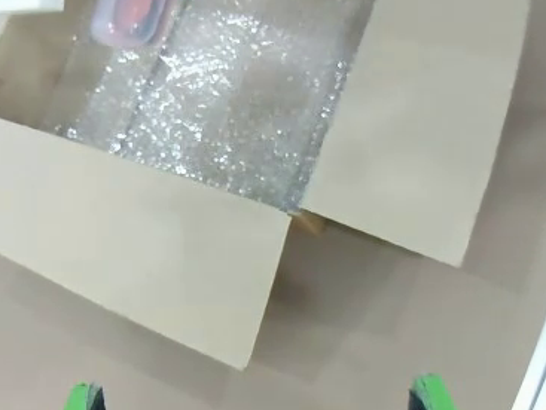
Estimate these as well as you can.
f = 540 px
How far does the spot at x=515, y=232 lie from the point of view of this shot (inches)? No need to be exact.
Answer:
17 inches, roughly.
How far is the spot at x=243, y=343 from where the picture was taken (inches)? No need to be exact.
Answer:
The spot at x=243, y=343 sits about 16 inches away.
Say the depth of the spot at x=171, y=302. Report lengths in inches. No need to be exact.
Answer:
Approximately 16 inches.
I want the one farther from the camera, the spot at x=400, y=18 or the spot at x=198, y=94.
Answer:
Looks like the spot at x=198, y=94.
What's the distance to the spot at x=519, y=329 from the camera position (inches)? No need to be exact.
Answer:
Approximately 16 inches.
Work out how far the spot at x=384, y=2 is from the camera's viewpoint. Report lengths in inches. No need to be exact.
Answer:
I'd say 15 inches.
